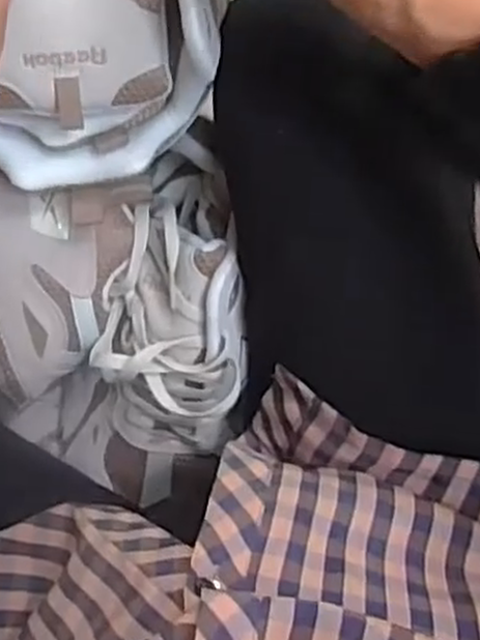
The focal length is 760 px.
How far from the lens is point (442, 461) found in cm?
37.2

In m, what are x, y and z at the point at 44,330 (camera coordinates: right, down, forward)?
(-0.108, 0.004, 0.408)

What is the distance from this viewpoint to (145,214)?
1.340ft

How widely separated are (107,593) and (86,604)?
0.047 feet

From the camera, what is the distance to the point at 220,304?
1.297 ft

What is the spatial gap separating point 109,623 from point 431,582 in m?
0.138

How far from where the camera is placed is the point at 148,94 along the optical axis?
33.9 centimetres

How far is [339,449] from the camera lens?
0.384 m

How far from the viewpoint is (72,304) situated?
403 mm

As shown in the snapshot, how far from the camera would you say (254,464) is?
373 millimetres

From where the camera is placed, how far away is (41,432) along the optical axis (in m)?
0.505

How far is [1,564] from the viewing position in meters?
0.395

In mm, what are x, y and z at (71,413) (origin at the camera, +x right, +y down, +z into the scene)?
(-113, 59, 501)

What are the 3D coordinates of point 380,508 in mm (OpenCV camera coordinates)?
(61, 82, 368)

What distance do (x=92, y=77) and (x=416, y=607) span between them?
26.0 cm
